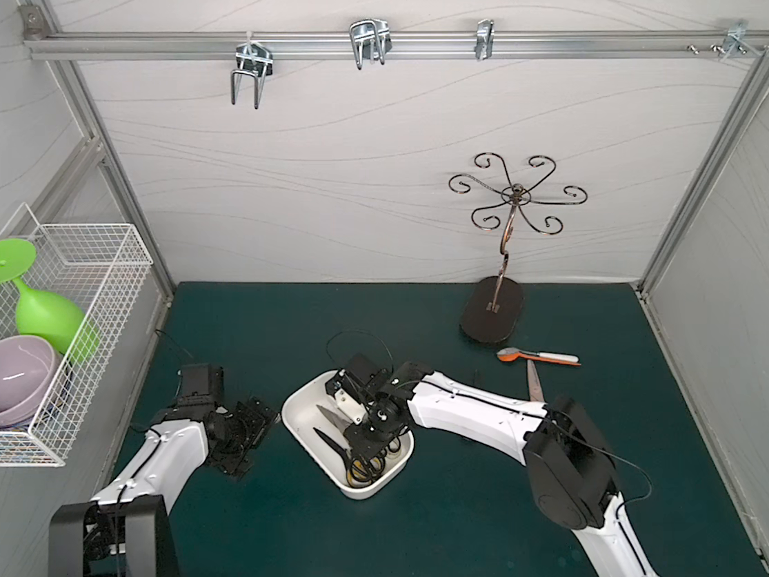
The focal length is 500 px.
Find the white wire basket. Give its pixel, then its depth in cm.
(42, 328), 64.7 cm
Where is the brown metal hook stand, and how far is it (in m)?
(483, 319), 1.171 m
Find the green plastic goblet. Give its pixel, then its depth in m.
(65, 325), 0.642 m
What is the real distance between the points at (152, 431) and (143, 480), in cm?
12.7
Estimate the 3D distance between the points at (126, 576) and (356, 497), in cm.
48.3
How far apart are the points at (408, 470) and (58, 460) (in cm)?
55.2
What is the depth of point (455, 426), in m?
0.635
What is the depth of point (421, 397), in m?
0.664
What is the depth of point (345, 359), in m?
0.760
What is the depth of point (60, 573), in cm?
43.2
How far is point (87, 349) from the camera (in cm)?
65.3
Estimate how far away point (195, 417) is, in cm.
64.0
